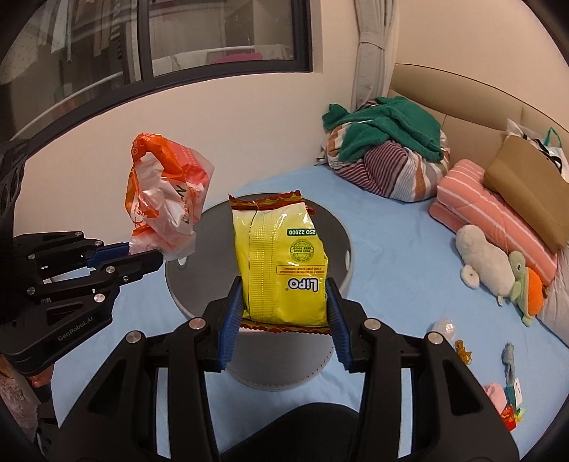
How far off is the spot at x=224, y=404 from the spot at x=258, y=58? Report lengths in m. 1.22 metres
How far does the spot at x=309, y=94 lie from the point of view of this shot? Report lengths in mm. 894 millimetres
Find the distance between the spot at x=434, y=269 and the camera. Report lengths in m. 0.54 metres
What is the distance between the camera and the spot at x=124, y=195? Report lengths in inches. 27 inches
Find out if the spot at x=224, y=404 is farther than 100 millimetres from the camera Yes
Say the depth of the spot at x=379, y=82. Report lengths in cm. 90 centimetres
